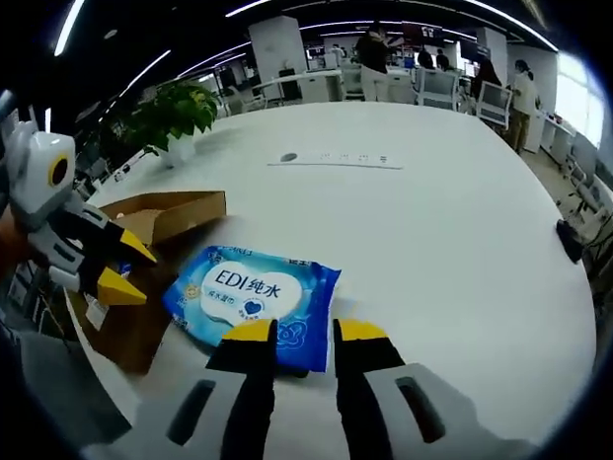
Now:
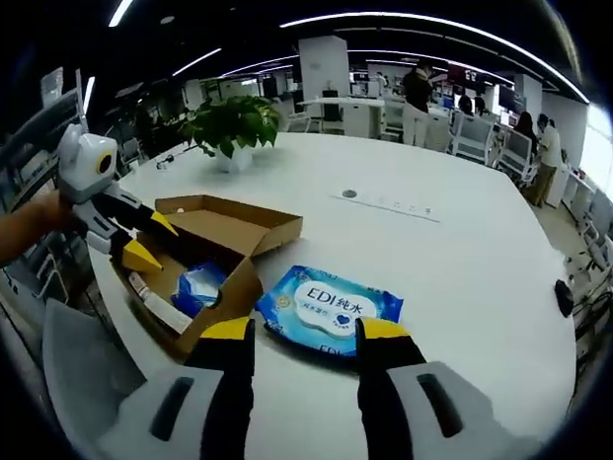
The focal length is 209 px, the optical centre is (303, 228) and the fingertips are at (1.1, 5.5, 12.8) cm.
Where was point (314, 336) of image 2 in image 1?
[217, 331]
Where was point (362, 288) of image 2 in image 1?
[282, 262]
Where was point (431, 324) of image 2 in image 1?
[386, 294]
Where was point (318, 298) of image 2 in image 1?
[226, 283]
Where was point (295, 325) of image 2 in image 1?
[201, 319]
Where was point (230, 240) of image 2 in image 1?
[144, 232]
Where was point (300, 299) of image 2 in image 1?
[207, 286]
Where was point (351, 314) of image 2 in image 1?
[264, 299]
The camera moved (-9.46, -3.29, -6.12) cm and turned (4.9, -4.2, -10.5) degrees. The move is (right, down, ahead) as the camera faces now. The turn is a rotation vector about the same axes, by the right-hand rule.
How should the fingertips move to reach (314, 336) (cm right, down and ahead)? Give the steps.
Same point in image 1: (217, 331)
Lens distortion: too large to triangulate
Depth ≈ 21.9 cm
Right of the camera ≈ 1.2 cm
Down from the camera ≈ 12.6 cm
Offset = (right, down, depth) - fingertips = (1.2, 12.6, 21.9) - (1.1, 5.5, 12.8) = (0.1, 7.1, 9.1) cm
Between the fingers? no
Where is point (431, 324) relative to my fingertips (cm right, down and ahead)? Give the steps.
Same point in image 1: (386, 294)
Lens distortion: too large to triangulate
Depth ≈ 24.3 cm
Right of the camera ≈ 19.0 cm
Down from the camera ≈ 14.3 cm
Offset = (right, down, depth) - fingertips = (19.0, 14.3, 24.3) - (1.1, 5.5, 12.8) = (17.9, 8.8, 11.5) cm
Between the fingers? no
